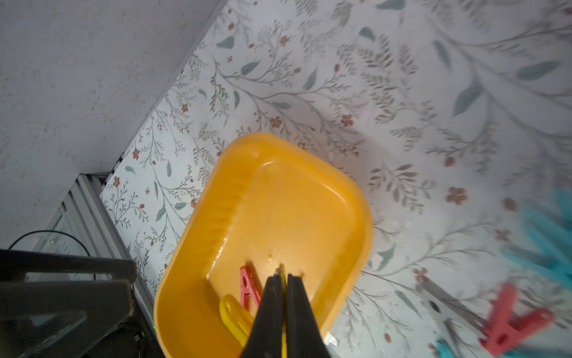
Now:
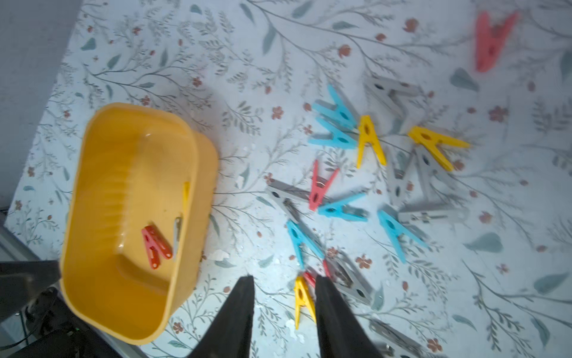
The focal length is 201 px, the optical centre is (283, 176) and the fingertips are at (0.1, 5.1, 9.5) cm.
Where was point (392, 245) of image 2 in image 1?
out of view
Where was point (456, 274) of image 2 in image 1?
out of view
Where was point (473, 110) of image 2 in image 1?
out of view
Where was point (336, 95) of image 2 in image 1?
[567, 205]
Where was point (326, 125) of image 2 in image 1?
[540, 241]
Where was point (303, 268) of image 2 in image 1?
out of view
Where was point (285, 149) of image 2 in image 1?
[457, 247]
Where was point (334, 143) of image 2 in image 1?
[550, 274]
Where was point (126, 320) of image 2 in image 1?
out of view
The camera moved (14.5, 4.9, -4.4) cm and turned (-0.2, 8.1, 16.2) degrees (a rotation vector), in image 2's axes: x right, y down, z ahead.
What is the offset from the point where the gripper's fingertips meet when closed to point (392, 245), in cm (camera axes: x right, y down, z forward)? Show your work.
Same point in image 1: out of view, so can't triangulate
Depth ≈ 22.7 cm
Right of the camera ≈ 12.3 cm
Down from the camera ≈ 7.3 cm
From the fingertips = (right, down, depth) − fingertips = (12.3, 7.3, 22.7) − (0.1, 5.1, 9.5) = (12.2, 2.2, 13.2) cm
Is that point where the fingertips would close? no
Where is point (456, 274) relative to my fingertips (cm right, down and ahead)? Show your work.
Same point in image 1: out of view, so can't triangulate
Depth ≈ 21.2 cm
Right of the camera ≈ 18.4 cm
Down from the camera ≈ 9.7 cm
From the fingertips = (right, down, depth) − fingertips = (18.4, 9.7, 21.2) − (0.1, 5.1, 9.5) = (18.3, 4.6, 11.7) cm
Is that point where the fingertips would close? no
